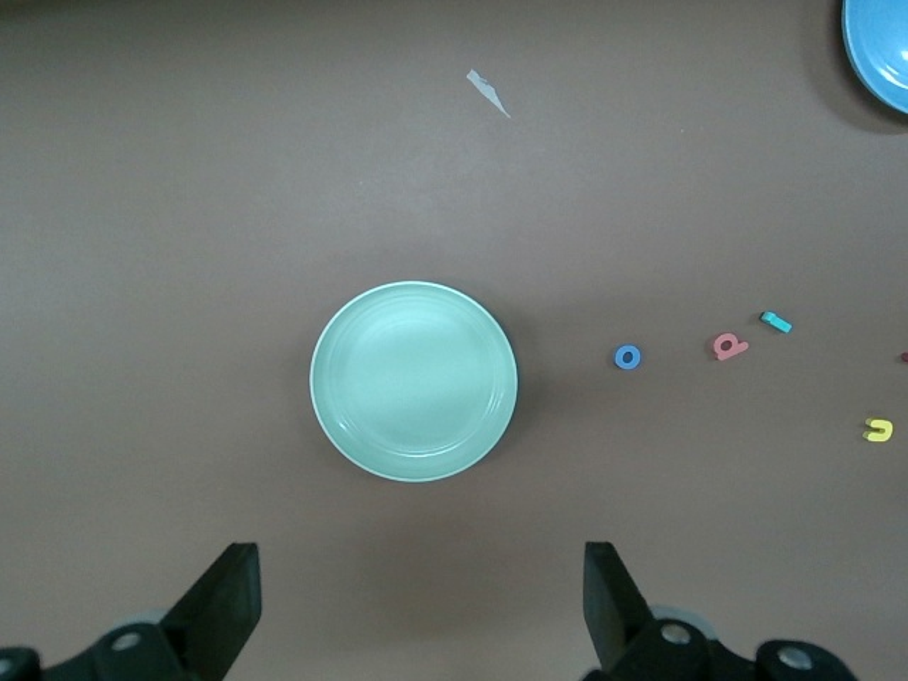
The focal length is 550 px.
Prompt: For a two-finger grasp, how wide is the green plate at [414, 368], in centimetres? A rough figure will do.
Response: 20 centimetres wide.

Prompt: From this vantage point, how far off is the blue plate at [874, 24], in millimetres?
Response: About 487 millimetres from the camera.

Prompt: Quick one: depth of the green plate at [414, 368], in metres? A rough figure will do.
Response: 0.54 metres.

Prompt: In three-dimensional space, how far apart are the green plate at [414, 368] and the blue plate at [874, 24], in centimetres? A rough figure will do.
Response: Looks like 52 centimetres.

